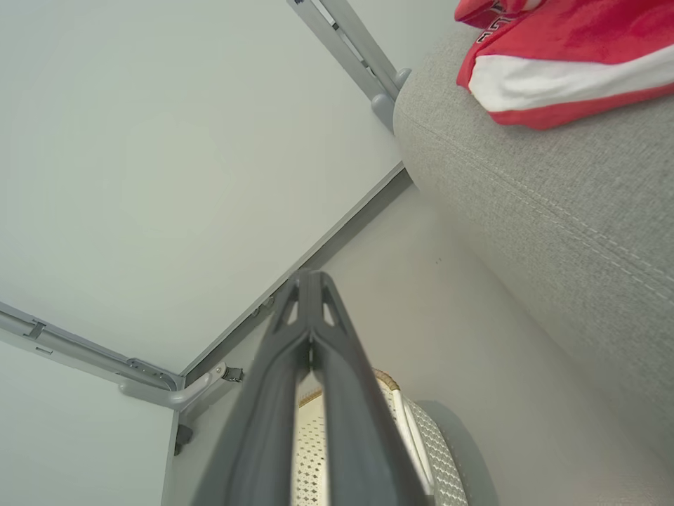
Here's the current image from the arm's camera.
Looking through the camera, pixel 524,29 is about 8.5 inches away.
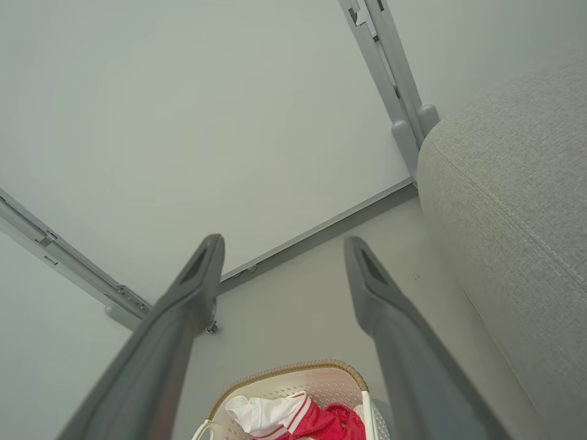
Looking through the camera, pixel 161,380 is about 2.4 inches away.
